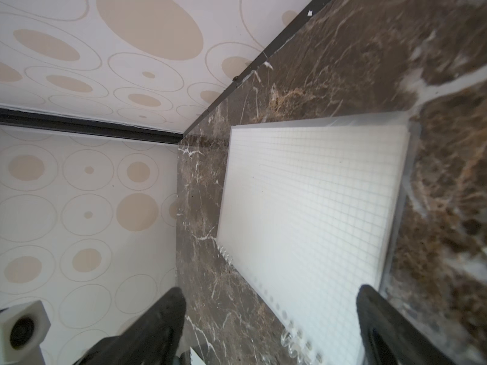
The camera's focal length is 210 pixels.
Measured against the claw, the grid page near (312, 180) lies right.
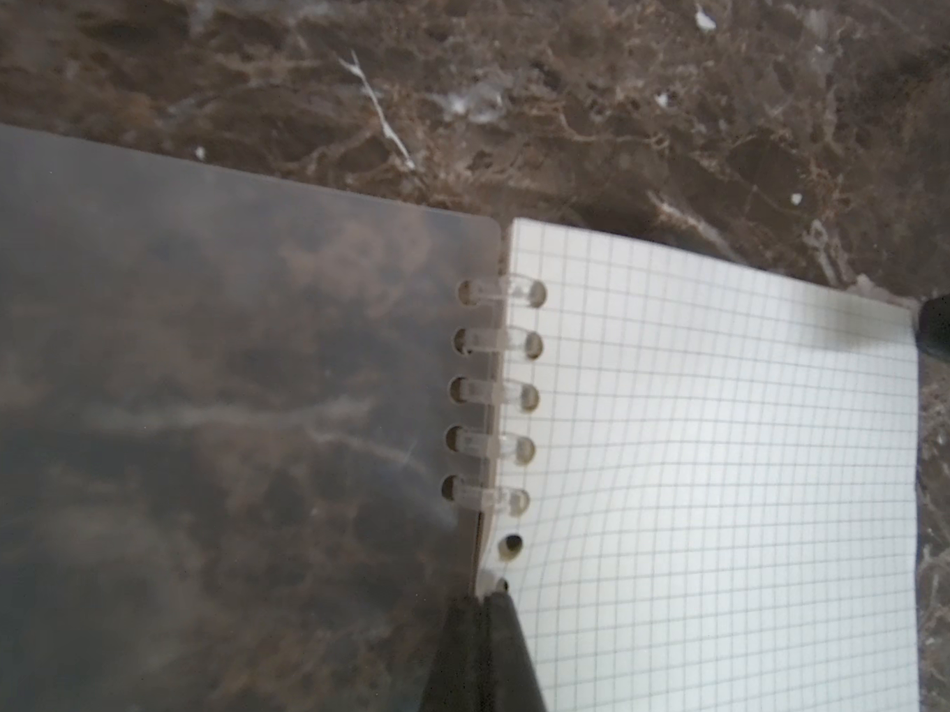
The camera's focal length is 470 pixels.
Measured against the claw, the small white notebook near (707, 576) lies right.
